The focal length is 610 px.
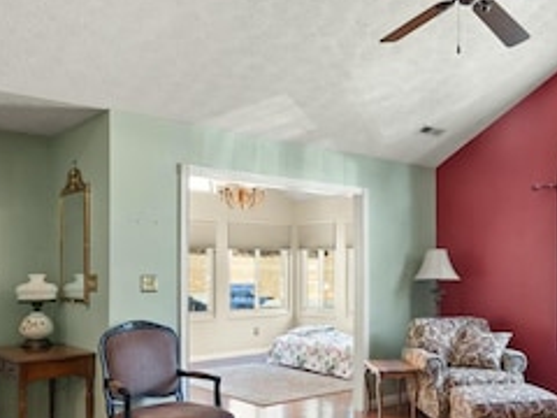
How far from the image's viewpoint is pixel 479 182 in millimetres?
5640

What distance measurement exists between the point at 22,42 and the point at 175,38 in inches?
31.7

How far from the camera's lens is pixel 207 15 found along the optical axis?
3.62 metres

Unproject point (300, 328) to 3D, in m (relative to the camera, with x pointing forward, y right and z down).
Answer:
(8.44, 0.35, 1.71)

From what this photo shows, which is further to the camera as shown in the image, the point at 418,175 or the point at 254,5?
the point at 418,175

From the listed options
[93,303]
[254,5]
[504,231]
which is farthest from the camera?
[504,231]

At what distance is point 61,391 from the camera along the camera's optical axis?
185 inches

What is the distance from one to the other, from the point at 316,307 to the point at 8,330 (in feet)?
16.2

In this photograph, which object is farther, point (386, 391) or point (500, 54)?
point (386, 391)

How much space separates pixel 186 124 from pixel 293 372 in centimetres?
379

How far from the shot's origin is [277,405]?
5.57 m

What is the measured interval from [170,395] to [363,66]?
8.55 ft

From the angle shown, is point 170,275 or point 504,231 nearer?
point 170,275

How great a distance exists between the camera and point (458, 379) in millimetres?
4505

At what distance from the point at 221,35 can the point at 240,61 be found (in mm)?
260

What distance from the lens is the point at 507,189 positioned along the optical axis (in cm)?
539

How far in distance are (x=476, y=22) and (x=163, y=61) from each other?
81.1 inches

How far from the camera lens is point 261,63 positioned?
407cm

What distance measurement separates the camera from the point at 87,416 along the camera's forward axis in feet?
13.7

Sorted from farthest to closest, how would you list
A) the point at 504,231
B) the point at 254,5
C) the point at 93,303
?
the point at 504,231, the point at 93,303, the point at 254,5

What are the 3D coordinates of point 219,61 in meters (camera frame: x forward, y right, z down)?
(3.97, -0.34, -0.89)

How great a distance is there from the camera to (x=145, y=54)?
3.81m

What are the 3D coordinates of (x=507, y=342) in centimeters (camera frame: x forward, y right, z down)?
(495, 198, 116)
